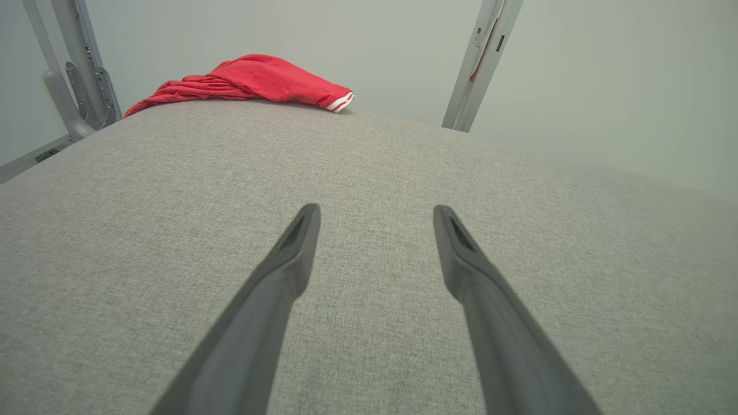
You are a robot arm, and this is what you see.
The camera's distance to the surface at [387, 48] comes out to 688 mm.
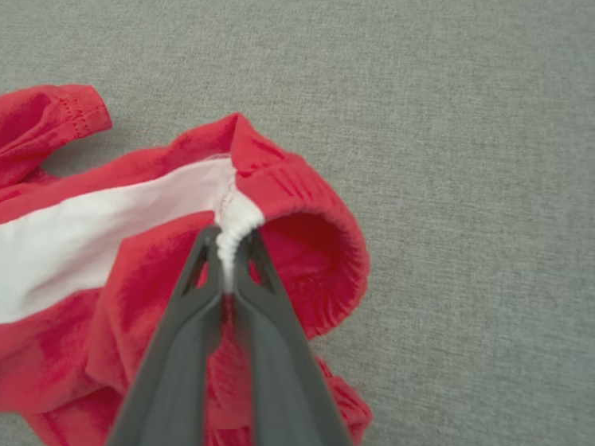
The camera's distance to the surface at [543, 218] comes out to 185 mm.
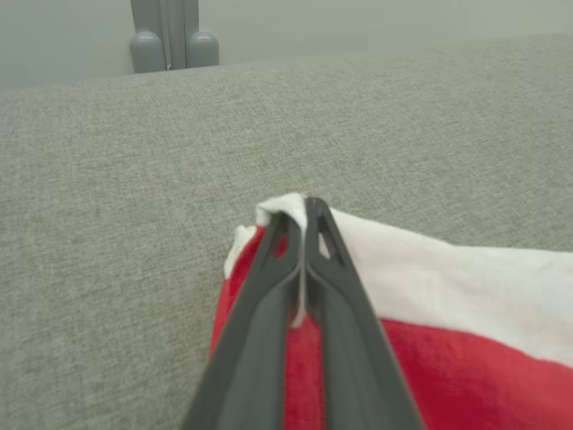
The camera's distance to the surface at [171, 19] comes out to 463 mm.
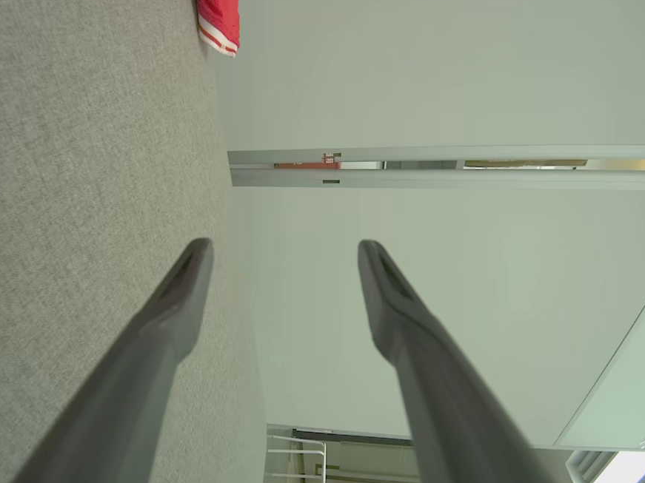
The camera's distance to the surface at [278, 36] comes out to 620 mm.
